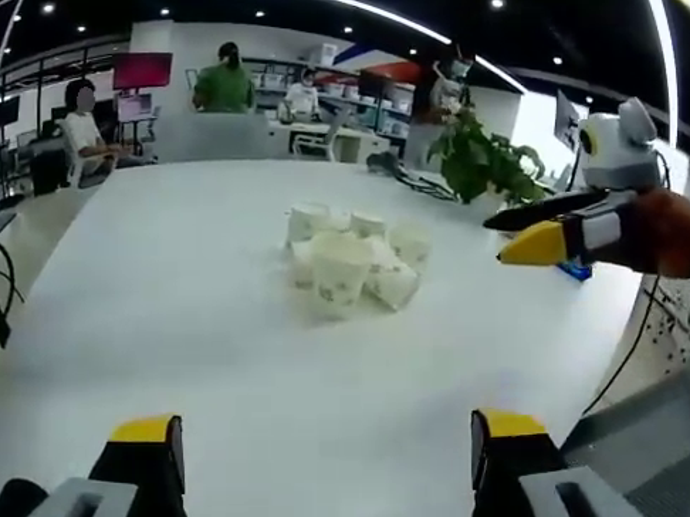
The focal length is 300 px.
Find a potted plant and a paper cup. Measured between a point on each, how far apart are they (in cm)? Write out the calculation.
Potted plant: at (482, 165), depth ≈ 70.2 cm
Paper cup: at (340, 256), depth ≈ 34.2 cm
Offset in the image plane ≈ 50.3 cm
Depth offset = 70.2 − 34.2 = 36.0 cm
Straight-line distance = √(offset in the image plane² + depth offset²) = √(50.3² + 36.0²) = 61.9 cm
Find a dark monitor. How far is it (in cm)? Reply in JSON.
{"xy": [138, 71], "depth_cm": 178.3}
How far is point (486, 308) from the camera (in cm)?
42.4
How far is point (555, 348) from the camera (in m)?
0.355
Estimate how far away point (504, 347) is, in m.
0.350
